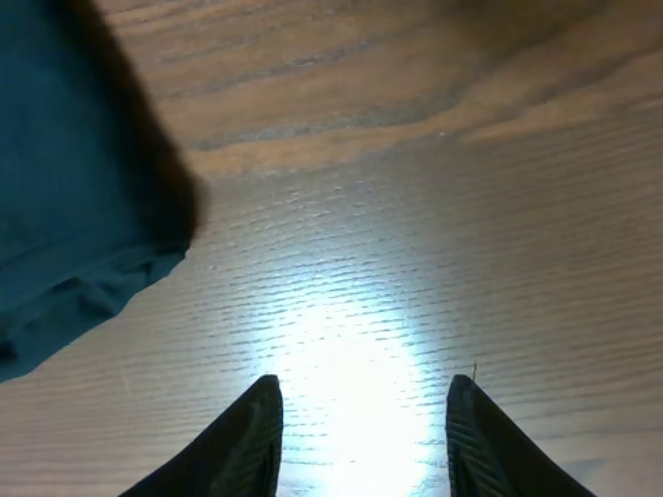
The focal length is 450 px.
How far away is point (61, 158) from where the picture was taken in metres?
0.203

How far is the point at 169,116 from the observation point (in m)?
0.221

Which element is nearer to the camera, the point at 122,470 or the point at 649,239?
the point at 649,239

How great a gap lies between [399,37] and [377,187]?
2.61 inches

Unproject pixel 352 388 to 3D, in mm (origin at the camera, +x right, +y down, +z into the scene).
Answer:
(12, 76, 244)

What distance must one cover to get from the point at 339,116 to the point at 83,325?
159 millimetres

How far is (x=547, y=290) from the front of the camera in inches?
8.32

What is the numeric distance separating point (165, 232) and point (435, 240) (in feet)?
0.412

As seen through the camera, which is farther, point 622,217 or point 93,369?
point 93,369

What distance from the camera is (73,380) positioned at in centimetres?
27.3

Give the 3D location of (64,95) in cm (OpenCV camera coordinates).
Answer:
(-11.4, -6.5, 19.9)

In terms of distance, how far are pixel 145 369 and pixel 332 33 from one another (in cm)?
20.5

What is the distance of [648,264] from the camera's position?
0.200 meters

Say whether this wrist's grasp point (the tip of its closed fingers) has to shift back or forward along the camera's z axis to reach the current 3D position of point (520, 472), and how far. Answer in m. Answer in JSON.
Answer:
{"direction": "back", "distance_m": 0.038}

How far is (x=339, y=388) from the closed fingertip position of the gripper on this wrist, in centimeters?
15.6

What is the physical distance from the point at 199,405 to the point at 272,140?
15.7 cm

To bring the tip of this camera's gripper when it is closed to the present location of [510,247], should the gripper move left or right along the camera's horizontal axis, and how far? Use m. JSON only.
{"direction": "right", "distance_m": 0.079}

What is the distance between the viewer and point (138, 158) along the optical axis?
20.9cm

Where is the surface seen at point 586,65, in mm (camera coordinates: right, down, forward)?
(109, -79, 183)

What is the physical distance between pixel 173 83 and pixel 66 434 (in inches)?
8.69

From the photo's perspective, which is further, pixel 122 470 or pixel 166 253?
pixel 122 470

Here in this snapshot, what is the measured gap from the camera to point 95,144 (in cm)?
20.1

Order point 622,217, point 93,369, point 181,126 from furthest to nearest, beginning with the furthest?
point 93,369 > point 181,126 > point 622,217

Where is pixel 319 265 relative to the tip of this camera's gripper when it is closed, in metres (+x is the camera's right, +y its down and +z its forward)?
(-0.013, -0.026, 0.133)

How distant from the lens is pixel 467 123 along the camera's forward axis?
0.649 ft

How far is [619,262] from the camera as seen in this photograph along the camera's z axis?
0.662 feet

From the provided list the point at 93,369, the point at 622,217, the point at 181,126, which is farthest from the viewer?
the point at 93,369
